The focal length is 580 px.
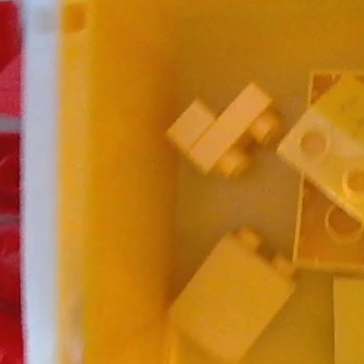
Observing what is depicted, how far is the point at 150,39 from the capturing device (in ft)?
0.623

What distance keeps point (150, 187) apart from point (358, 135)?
0.071 m

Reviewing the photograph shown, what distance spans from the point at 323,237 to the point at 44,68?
100mm

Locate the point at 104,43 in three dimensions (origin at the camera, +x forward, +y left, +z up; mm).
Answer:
(159, 20, 37)

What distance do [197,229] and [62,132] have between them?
0.080 meters

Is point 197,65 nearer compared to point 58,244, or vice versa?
point 58,244

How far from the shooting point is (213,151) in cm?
18.7

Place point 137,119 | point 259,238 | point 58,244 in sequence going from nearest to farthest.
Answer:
point 58,244
point 137,119
point 259,238

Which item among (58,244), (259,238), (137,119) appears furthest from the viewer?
(259,238)

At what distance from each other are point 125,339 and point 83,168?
0.191 ft

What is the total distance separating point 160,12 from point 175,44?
16 millimetres

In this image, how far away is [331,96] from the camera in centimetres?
16.4

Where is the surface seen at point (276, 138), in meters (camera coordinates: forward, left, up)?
(0.207, -0.034, 0.015)

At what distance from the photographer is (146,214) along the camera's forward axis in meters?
0.190

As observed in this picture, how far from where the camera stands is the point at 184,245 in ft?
0.715

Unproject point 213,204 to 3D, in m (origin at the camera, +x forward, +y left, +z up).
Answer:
(0.216, -0.012, -0.009)

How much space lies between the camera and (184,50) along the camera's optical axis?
0.710 ft

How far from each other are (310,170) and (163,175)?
0.063 m

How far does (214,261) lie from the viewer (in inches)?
7.96

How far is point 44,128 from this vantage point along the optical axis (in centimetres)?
15.5

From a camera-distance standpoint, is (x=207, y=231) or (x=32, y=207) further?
(x=207, y=231)

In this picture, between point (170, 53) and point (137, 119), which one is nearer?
point (137, 119)

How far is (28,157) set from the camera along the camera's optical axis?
0.157 metres
